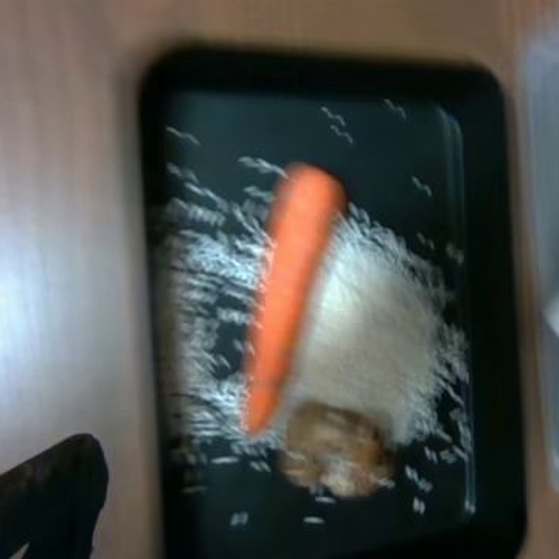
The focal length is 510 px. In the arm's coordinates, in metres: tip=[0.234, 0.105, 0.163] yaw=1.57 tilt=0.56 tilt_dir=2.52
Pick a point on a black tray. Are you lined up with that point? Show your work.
Black tray: at (244, 98)
Going straight down, the gripper lands at: (226, 343)
Gap right in the image ≈ 0.007 m
Gap up in the image ≈ 0.123 m
Image right, in the arm's axes = (cos(yaw), sin(yaw)) = (cos(1.57), sin(1.57)) = (0.001, 1.000)
Image up, in the arm's axes = (-sin(yaw), cos(yaw)) = (-1.000, 0.001)
Move = gap right · image right + gap up · image up = 0.007 · (0.001, 1.000) + 0.123 · (-1.000, 0.001) = (-0.123, 0.007) m
Goal = tip + move = (0.234, 0.105) + (-0.123, 0.007) = (0.111, 0.112) m
Length of the move = √((-0.123)² + 0.007²) = 0.123 m
Lined up (within 0.02 m)? 0.123 ≥ 0.02, so no
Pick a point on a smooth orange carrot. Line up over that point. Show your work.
Smooth orange carrot: at (311, 199)
Going straight down, the gripper lands at: (226, 343)
Gap right in the image ≈ 0.034 m
Gap up in the image ≈ 0.070 m
Image right, in the arm's axes = (cos(yaw), sin(yaw)) = (cos(1.57), sin(1.57)) = (0.001, 1.000)
Image up, in the arm's axes = (-sin(yaw), cos(yaw)) = (-1.000, 0.001)
Move = gap right · image right + gap up · image up = 0.034 · (0.001, 1.000) + 0.070 · (-1.000, 0.001) = (-0.070, 0.034) m
Goal = tip + move = (0.234, 0.105) + (-0.070, 0.034) = (0.164, 0.139) m
Length of the move = √((-0.070)² + 0.034²) = 0.078 m
Lined up to begin with (within 0.02 m)? 0.078 ≥ 0.02, so no
